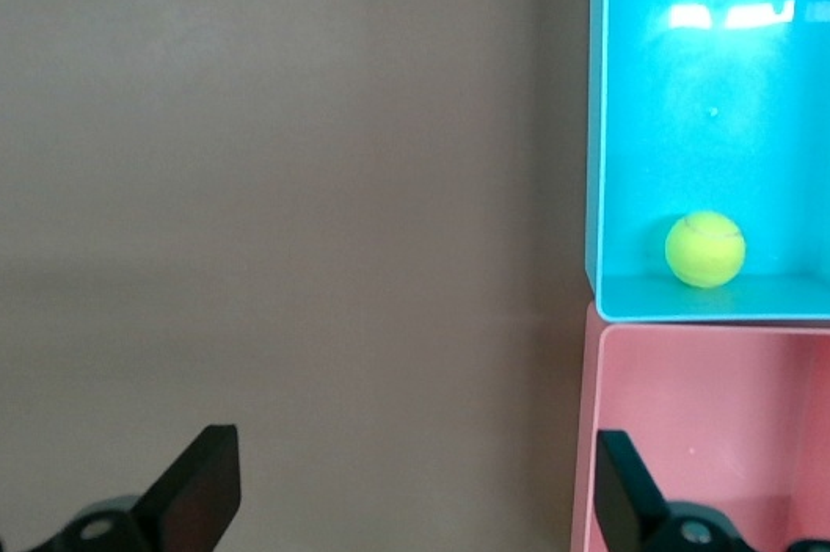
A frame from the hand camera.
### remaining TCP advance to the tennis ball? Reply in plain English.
348 millimetres ahead.

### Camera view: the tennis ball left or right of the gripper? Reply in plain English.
Right, that's it.

